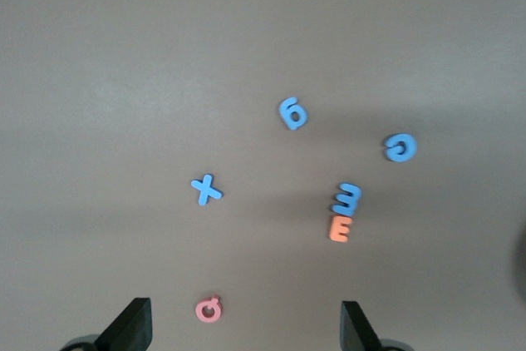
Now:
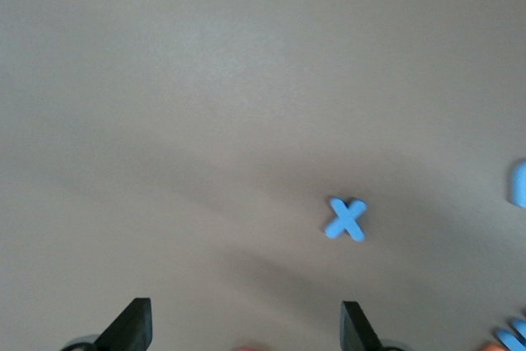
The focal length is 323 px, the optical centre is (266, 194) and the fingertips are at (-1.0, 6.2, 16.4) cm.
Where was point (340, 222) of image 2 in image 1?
[203, 193]
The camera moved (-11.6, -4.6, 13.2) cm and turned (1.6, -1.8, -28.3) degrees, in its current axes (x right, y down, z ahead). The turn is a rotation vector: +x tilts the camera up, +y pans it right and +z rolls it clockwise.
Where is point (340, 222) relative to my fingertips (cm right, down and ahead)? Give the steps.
In image 1: (203, 193)
Lens distortion: small
With the camera's turn undone = (203, 193) rotated by (-1.6, 1.8, 28.3) degrees = (219, 175)
Shift in x = 219 − 340 = -121 px
Pixels from centre = 219 − 266 = -47 px
Depth = (focal length × move right − pixels from centre × move ahead) ÷ shift = (323 × (-11.6) − (-47) × 13.2) ÷ (-121) = (-3746.8 − (-620.4)) ÷ (-121) = -3126.4 ÷ (-121) = 25.8 cm
Right of the camera = (x − centre x) × depth ÷ focal length = (340 − 266) × 25.8 ÷ 323 = 5.9 cm
Down from the camera = (y − centre y) × depth ÷ focal length = (222 − 194) × 25.8 ÷ 323 = 2.2 cm
From the fingertips = (right, down, depth) − fingertips = (5.9, 2.2, 25.8) − (-1.0, 6.2, 16.4) = (6.9, -4.0, 9.4) cm
Between the fingers? no
